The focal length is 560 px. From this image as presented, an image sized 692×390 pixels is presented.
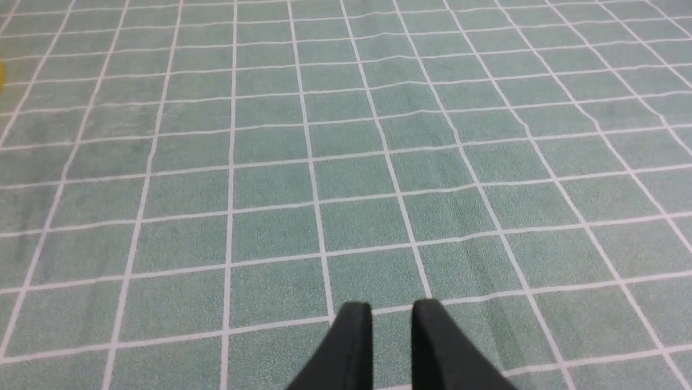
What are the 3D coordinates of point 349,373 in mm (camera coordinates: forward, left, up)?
(85, -1, -27)

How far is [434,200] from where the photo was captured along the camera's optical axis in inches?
12.66

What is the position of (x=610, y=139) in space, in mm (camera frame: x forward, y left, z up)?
(360, -173, 36)

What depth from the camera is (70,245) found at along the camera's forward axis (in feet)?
0.987

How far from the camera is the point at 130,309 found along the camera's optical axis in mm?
269

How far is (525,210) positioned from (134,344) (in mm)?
213

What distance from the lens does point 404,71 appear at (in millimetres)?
429

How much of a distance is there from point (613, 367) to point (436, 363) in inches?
7.48

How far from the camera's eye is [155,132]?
375 millimetres

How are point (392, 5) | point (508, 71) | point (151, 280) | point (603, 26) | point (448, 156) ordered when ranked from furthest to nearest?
point (392, 5)
point (603, 26)
point (508, 71)
point (448, 156)
point (151, 280)

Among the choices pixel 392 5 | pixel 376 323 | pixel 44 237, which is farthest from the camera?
pixel 392 5

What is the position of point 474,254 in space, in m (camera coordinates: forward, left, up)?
(0.290, -0.068, -0.031)

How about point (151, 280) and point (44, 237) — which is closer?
point (151, 280)

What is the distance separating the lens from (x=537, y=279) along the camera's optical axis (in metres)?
0.276

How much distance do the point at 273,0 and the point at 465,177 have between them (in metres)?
0.293

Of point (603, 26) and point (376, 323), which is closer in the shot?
point (376, 323)

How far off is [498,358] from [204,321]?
13.6 centimetres

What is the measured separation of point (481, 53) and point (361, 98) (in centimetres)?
11.7

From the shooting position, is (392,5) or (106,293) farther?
(392,5)

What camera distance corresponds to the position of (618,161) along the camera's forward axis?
0.343 m

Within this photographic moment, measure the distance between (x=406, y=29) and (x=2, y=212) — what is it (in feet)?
1.080

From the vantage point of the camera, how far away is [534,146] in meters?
0.357

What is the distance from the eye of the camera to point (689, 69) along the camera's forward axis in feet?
1.390
